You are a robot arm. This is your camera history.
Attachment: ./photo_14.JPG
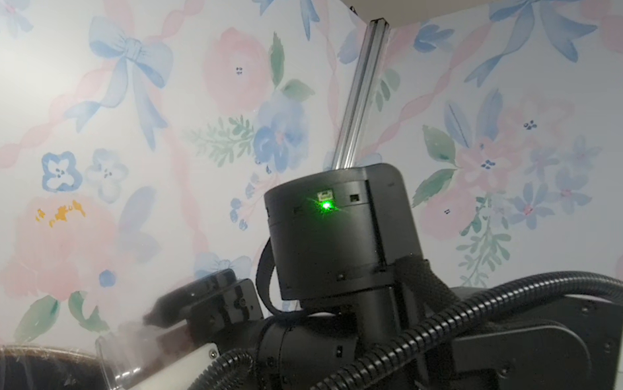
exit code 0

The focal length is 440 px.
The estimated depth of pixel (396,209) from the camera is twenty-six centimetres.
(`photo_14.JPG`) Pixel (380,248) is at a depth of twenty-four centimetres.
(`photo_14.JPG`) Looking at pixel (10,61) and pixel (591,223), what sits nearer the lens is pixel (10,61).
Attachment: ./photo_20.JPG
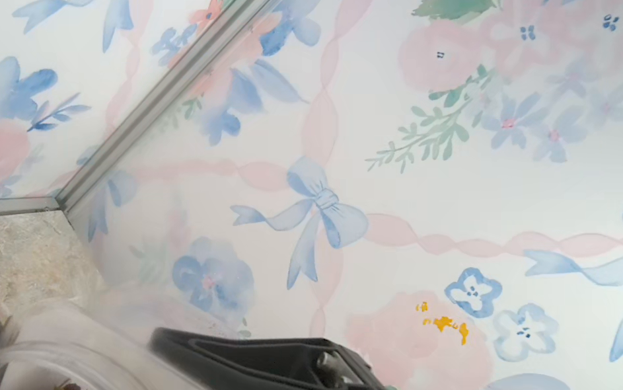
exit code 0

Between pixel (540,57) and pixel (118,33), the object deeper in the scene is pixel (540,57).
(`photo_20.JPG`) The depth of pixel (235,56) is seventy-two centimetres.
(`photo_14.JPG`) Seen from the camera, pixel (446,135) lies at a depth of ninety-six centimetres.
